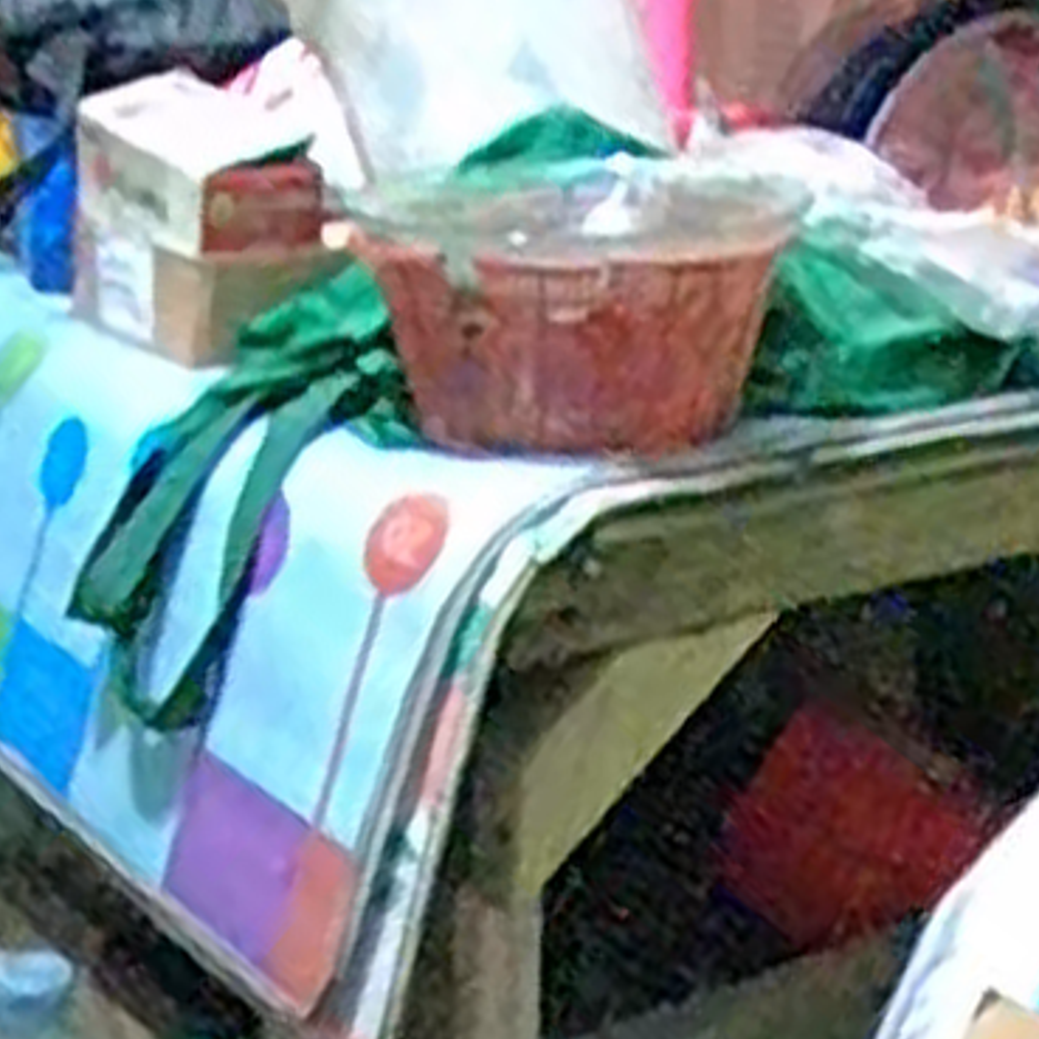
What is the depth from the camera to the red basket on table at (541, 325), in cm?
92.6
